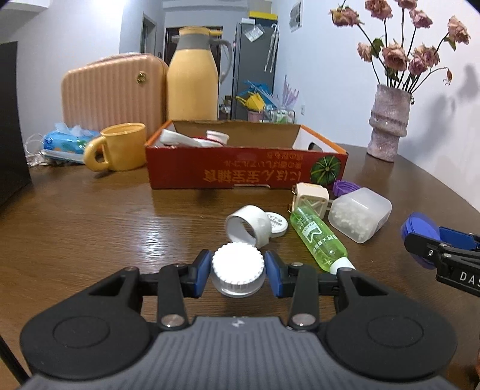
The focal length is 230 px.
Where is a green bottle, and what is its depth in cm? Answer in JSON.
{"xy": [318, 240], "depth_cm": 21.6}
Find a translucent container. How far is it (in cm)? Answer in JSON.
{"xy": [360, 214], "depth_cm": 24.6}
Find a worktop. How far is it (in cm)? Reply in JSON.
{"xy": [105, 228], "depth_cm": 24.6}
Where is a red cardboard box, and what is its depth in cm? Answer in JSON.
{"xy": [246, 168], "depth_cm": 33.6}
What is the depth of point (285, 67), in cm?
225.0
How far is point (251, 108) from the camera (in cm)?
262.7
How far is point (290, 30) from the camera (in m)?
1.91
